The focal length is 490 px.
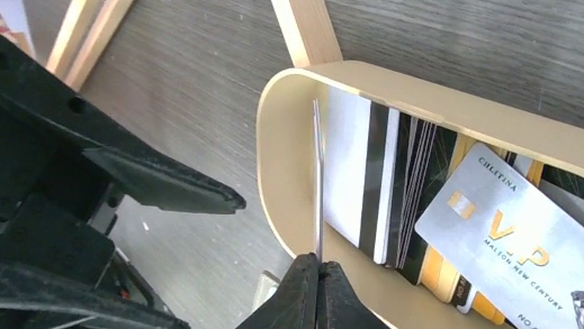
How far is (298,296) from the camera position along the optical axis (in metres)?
0.11

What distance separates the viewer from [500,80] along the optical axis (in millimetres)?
188

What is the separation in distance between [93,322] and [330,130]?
5.52 inches

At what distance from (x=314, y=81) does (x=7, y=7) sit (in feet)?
2.18

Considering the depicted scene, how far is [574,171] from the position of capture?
130 mm

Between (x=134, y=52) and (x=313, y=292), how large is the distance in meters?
0.40

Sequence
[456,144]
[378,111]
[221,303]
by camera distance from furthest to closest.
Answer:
[221,303]
[378,111]
[456,144]

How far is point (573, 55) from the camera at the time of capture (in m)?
0.16

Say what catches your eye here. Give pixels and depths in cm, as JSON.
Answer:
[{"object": "wooden tray", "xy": [276, 158], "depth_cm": 26.1}]

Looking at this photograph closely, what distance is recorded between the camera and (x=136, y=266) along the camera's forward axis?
64.7 cm

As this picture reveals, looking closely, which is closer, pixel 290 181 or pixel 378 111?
pixel 378 111

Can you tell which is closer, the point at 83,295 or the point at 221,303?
the point at 83,295

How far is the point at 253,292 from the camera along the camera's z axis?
1.317 feet

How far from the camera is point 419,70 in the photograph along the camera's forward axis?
0.22 m

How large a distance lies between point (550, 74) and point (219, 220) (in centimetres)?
29.9

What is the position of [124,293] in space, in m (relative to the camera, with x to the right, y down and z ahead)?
(-0.228, 0.178, 0.669)

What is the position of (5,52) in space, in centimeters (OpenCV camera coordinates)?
(-11.4, -4.4, 20.8)

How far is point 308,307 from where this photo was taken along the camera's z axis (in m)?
0.10
